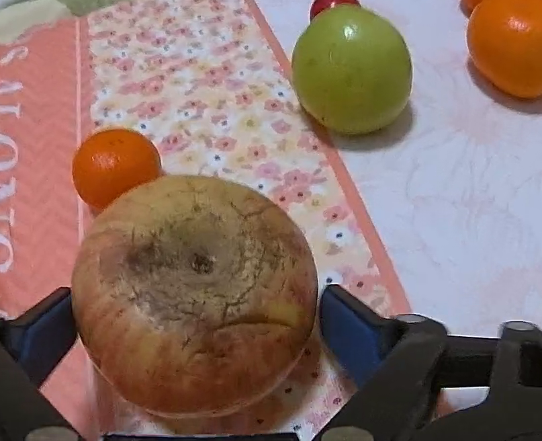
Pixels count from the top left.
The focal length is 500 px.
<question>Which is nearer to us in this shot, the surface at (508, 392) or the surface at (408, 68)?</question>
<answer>the surface at (508, 392)</answer>
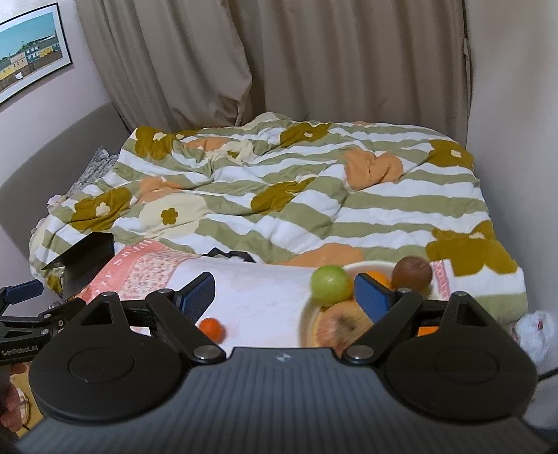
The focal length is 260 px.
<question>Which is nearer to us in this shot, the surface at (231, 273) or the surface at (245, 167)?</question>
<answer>the surface at (231, 273)</answer>
